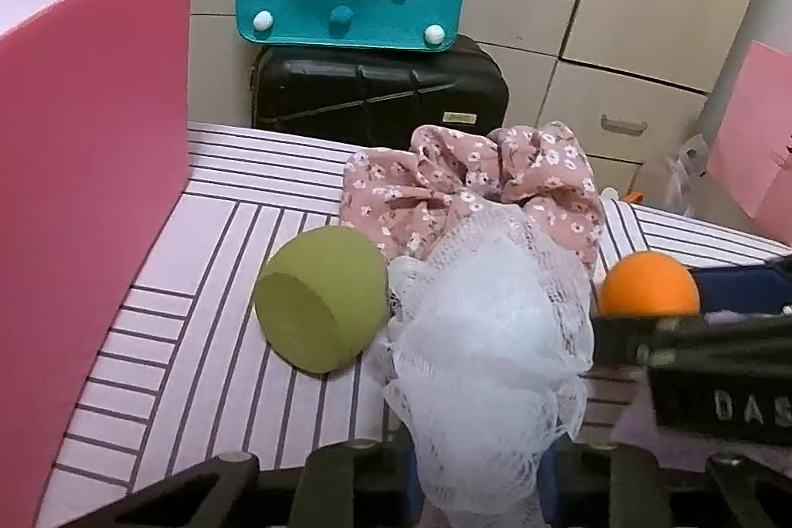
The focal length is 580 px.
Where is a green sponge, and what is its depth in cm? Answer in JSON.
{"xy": [321, 303], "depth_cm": 16.1}
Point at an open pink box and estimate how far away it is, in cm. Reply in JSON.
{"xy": [8, 179], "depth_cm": 9.0}
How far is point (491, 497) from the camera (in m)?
0.12
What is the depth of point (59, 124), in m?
0.11
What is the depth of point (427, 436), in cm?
12.2
